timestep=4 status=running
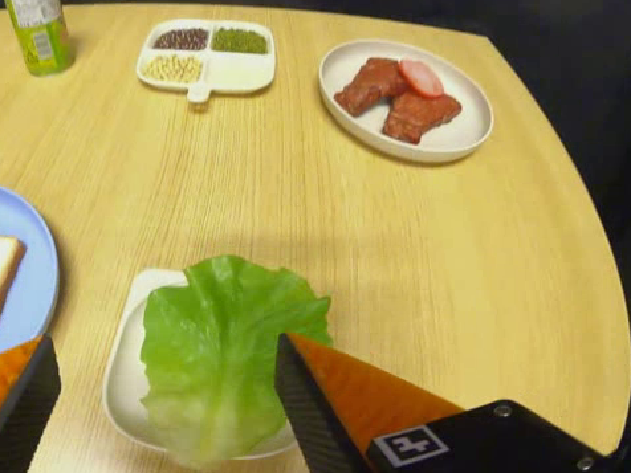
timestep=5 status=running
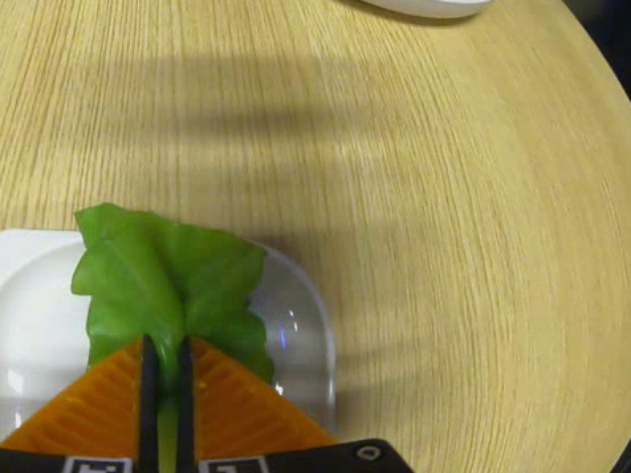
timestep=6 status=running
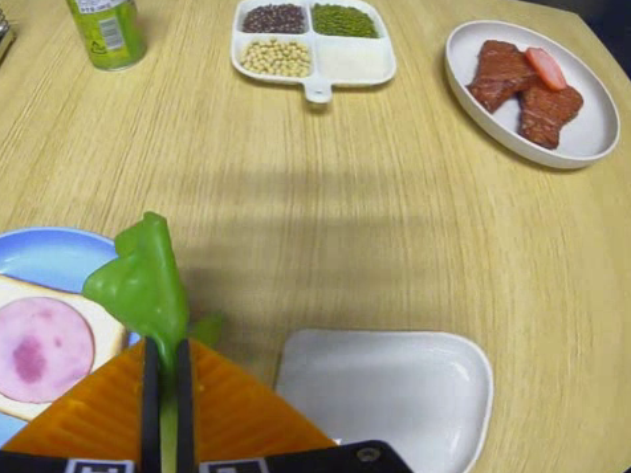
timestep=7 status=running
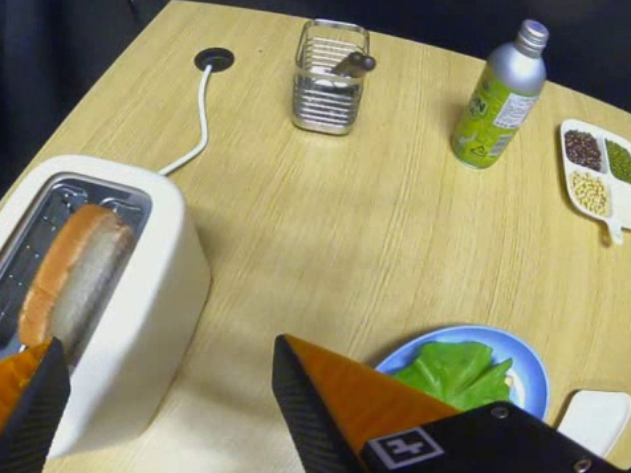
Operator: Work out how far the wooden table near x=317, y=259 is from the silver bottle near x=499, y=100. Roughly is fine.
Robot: Somewhere around 26 cm.
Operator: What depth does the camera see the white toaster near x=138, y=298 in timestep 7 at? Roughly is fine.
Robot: Its depth is about 22 cm.
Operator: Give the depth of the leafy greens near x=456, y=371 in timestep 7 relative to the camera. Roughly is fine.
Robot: 36 cm or so.
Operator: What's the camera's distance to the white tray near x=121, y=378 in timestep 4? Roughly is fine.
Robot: 25 cm or so.
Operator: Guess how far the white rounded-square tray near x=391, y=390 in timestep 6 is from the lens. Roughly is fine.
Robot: Roughly 26 cm from the viewpoint.
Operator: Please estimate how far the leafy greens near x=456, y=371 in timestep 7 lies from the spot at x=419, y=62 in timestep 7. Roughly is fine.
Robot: Straight line: 47 cm.
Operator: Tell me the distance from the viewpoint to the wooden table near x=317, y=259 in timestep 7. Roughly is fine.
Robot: The depth is 43 cm.
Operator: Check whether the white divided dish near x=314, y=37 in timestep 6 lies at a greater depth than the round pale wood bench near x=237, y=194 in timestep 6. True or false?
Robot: true
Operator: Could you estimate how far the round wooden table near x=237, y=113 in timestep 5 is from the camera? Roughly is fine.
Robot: Approximately 21 cm.
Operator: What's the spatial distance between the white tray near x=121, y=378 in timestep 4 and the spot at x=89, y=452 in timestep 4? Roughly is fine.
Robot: Looks like 7 cm.
